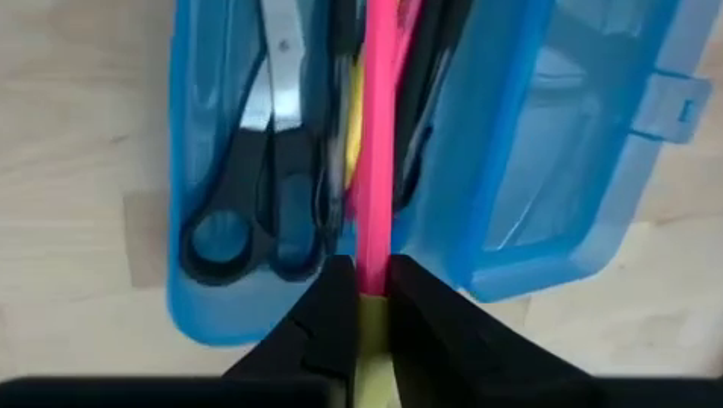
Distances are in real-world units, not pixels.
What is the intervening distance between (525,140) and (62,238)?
0.755ft

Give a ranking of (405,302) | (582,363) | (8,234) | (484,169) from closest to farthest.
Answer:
(405,302) → (8,234) → (484,169) → (582,363)

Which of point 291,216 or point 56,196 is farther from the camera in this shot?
point 291,216

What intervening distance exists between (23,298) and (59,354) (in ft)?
0.111

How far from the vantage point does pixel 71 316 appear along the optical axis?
0.208 meters

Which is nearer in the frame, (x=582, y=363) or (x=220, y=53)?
(x=220, y=53)

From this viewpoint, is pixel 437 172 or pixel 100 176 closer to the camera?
pixel 100 176

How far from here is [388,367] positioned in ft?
0.316

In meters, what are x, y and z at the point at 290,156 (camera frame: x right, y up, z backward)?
(-0.030, 0.020, -0.205)

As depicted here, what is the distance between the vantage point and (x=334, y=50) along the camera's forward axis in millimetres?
197

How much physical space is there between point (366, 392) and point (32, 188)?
0.520 feet

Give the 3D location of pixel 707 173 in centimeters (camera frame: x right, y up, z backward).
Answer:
(24.2, 2.2, -36.6)

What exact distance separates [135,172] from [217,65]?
5.5cm

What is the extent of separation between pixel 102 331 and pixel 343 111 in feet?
0.483

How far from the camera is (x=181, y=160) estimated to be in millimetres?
189

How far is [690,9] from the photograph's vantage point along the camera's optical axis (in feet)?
0.912

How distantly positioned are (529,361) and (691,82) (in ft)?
0.939

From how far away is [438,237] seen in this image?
0.253 m

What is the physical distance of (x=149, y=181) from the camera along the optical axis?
19.8cm

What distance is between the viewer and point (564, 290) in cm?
35.6

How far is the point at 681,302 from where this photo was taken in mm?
431

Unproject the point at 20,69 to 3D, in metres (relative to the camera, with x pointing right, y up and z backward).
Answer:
(-0.119, 0.047, -0.161)

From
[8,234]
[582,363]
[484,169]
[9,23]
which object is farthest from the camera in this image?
[582,363]
